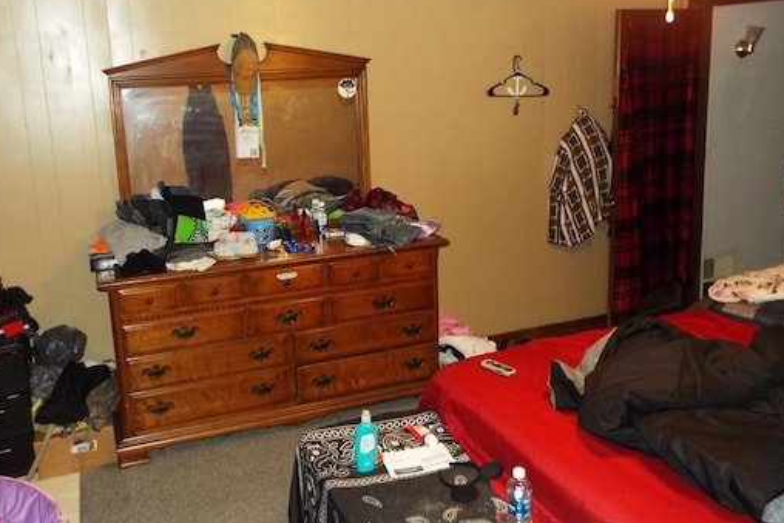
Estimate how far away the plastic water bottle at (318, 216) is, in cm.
358.2
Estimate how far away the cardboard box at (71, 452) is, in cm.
308.2
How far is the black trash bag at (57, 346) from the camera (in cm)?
328.3
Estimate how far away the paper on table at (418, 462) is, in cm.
207.0
